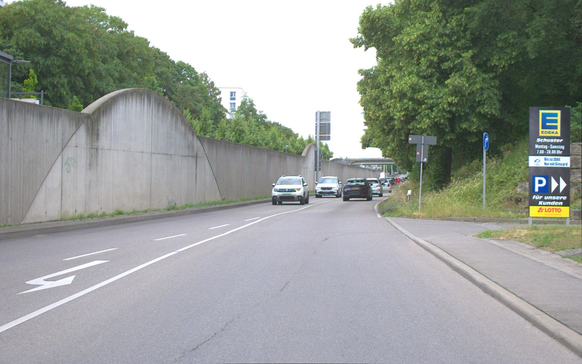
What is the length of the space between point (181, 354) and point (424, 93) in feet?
111

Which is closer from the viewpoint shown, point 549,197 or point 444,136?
point 549,197

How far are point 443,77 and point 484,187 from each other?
226 inches

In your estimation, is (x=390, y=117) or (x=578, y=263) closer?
(x=578, y=263)

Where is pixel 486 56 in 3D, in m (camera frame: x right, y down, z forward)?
(8.18, -5.00, 42.94)

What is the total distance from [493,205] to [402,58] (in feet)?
38.8

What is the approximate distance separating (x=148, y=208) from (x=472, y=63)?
14.4 metres

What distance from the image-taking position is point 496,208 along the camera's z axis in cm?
3428

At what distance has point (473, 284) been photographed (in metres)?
14.0

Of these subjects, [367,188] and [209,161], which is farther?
[367,188]

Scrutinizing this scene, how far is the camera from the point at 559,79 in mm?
42388

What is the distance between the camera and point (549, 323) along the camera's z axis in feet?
32.9

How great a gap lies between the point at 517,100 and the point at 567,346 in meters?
36.0

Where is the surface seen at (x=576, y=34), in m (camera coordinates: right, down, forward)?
(11.16, -5.55, 40.29)

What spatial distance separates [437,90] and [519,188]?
19.1 feet

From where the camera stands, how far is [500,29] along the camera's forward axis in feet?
138

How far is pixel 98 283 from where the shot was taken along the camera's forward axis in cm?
1422

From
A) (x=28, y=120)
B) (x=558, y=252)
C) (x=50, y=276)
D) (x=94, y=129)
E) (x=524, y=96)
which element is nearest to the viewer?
(x=50, y=276)

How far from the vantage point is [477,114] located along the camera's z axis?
4152 cm

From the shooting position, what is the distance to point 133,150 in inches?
1455

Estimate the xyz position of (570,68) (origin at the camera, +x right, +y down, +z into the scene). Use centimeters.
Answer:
(1135, -438, 4188)

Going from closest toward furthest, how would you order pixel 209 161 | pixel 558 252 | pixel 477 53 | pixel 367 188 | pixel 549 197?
pixel 558 252 < pixel 549 197 < pixel 477 53 < pixel 209 161 < pixel 367 188

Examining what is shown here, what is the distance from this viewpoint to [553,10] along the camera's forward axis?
40472 millimetres
